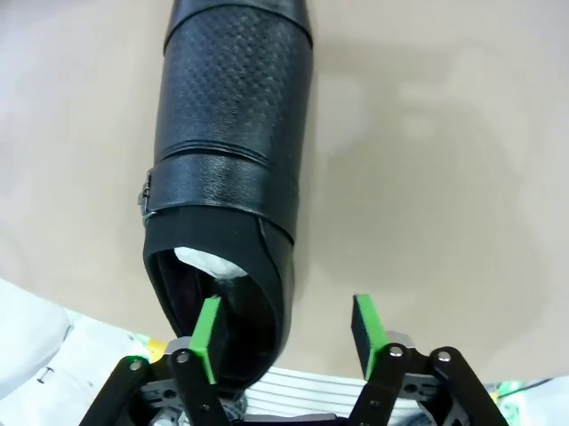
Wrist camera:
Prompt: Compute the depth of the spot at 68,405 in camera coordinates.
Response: 339 mm.

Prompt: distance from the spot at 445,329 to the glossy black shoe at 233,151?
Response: 221 mm.

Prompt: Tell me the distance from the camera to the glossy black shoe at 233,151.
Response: 125 mm.

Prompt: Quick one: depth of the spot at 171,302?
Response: 158 mm.

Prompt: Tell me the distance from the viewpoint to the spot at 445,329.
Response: 231 mm.

